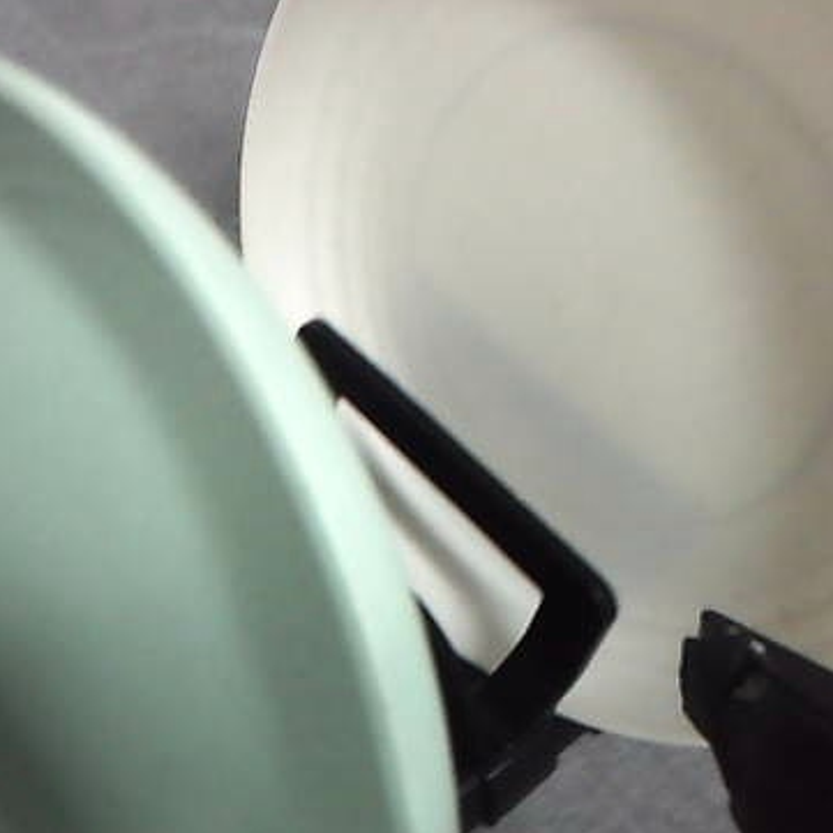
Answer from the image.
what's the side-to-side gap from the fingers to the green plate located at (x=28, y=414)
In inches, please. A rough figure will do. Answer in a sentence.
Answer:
The lateral offset of the green plate located at (x=28, y=414) from the gripper fingertips is 2 inches left.
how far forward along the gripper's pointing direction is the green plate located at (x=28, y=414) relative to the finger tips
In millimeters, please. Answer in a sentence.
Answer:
Ignoring sideways offset, the green plate located at (x=28, y=414) is ahead of the fingertips along the approach axis by 55 millimeters.
